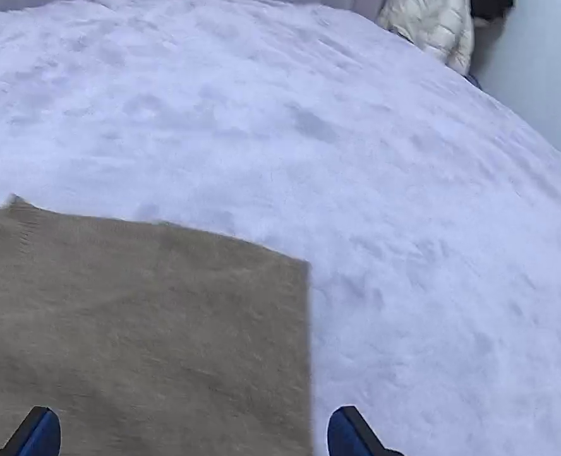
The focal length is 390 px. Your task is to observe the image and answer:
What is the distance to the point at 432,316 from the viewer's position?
0.655ft

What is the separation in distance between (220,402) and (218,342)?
27 mm

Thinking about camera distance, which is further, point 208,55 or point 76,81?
point 208,55

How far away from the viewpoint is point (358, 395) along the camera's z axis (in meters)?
0.155

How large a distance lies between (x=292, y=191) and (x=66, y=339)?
169mm

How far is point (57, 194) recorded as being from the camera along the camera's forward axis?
22.9 centimetres

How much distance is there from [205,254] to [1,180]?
6.83 inches

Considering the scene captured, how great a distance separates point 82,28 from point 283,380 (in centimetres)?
74.9

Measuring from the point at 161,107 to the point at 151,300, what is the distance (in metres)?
0.234

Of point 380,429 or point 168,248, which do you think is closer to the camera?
point 380,429

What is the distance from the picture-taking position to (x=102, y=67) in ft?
1.416

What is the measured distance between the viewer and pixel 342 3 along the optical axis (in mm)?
1567

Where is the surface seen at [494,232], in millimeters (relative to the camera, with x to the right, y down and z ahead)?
(174, -6, 281)

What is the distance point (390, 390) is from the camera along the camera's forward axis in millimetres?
160

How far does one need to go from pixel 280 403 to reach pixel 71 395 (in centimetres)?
8.3

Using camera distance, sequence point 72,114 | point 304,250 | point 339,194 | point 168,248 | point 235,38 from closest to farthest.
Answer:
point 168,248
point 304,250
point 339,194
point 72,114
point 235,38

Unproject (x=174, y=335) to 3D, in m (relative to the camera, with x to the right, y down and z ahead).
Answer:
(-0.044, 0.044, 0.153)

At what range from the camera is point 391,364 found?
0.560ft

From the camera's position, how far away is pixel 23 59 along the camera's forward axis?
471mm

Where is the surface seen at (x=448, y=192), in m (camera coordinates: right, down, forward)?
(0.141, -0.034, 0.305)

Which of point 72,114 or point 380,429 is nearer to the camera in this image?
point 380,429

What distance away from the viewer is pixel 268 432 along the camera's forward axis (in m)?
0.129

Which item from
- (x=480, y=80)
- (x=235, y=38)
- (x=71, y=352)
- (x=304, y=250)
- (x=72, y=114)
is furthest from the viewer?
(x=480, y=80)
